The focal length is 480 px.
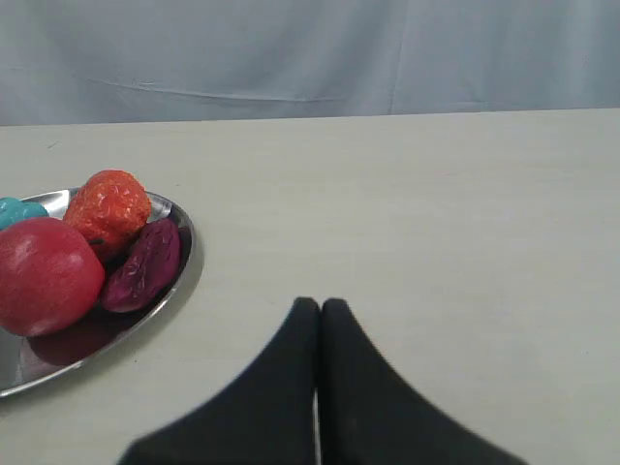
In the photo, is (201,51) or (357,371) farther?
(201,51)

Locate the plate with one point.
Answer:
(179,281)

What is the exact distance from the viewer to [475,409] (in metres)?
0.30

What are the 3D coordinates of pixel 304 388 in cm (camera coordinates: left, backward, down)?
(0.1, -7.5, 2.7)

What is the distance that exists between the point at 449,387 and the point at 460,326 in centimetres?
5.4

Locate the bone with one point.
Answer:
(15, 210)

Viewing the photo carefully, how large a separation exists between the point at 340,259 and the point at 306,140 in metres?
0.24

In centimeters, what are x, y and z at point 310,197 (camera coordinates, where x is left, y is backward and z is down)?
(-0.2, -51.1, -1.6)

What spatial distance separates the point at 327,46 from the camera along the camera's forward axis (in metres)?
0.92

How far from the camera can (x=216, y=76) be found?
951mm

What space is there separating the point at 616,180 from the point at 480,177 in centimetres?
13.4

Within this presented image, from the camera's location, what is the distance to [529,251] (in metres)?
0.42

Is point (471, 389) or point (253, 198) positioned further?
point (253, 198)

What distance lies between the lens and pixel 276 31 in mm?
906

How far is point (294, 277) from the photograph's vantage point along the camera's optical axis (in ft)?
1.32

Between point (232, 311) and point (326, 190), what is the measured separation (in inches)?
7.62

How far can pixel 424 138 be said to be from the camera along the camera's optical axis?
2.000 ft

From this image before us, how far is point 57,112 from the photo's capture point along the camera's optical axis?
0.98 m

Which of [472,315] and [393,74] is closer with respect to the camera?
[472,315]
